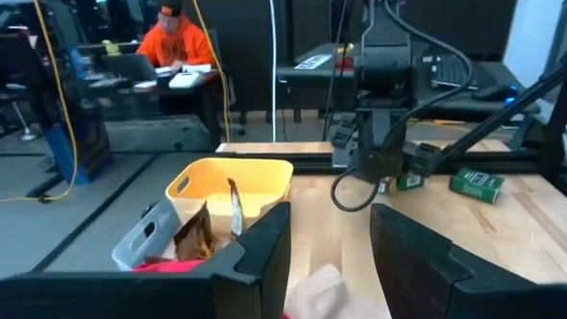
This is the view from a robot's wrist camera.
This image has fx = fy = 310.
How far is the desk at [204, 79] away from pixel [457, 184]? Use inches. about 79.6 inches
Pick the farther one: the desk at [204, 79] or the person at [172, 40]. the person
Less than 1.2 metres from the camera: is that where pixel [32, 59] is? no
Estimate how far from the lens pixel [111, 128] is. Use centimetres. about 391.5 centimetres
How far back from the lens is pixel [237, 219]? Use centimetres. about 45.1 centimetres
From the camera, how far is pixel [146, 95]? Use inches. about 86.8 inches
